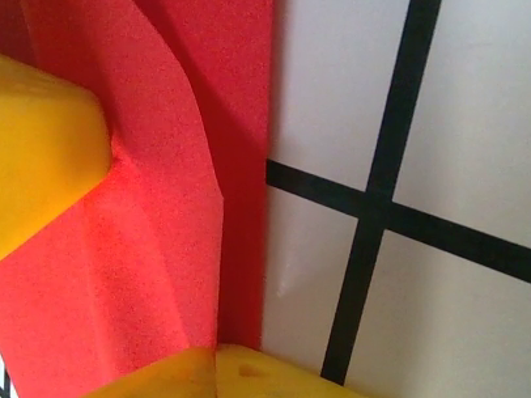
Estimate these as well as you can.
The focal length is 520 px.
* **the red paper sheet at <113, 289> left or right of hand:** left
